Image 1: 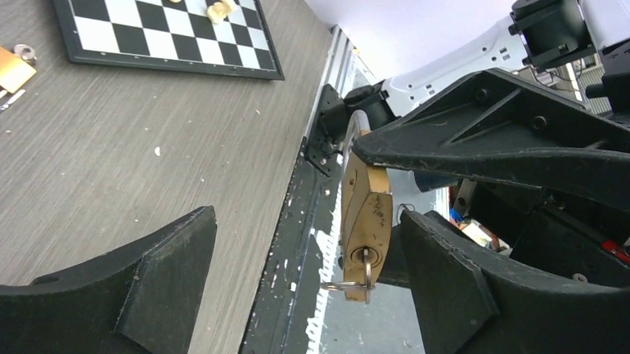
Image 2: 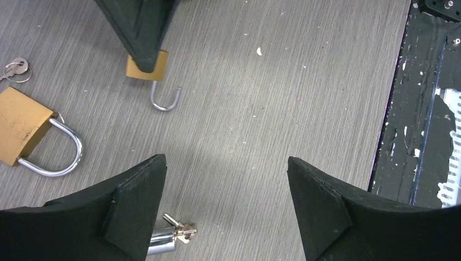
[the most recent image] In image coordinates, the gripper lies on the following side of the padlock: right.
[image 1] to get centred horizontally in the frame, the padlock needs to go right.
